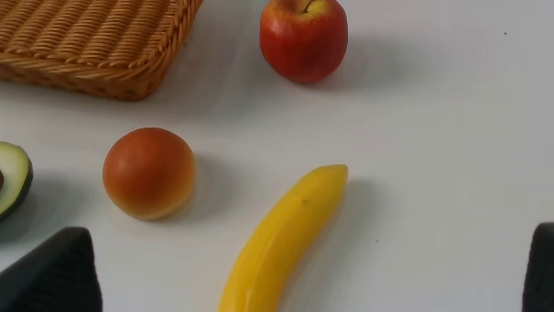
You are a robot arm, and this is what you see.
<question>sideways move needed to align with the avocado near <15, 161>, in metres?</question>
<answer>Left by 0.199 meters.</answer>
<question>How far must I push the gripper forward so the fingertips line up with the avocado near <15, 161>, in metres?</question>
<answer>Roughly 0.270 meters.</answer>
